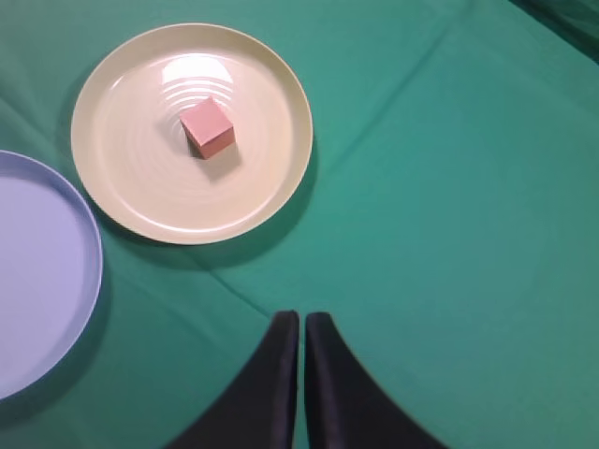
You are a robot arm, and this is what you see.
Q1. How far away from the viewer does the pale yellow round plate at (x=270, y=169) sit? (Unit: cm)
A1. Close to 37.8cm.

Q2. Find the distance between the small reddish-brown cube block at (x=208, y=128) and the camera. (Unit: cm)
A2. The camera is 35.3cm from the small reddish-brown cube block at (x=208, y=128).

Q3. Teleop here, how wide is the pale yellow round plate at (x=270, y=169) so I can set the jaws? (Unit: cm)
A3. Somewhere near 18.9cm.

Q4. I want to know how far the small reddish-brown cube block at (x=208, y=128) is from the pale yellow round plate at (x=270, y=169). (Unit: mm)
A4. Somewhere around 60mm.

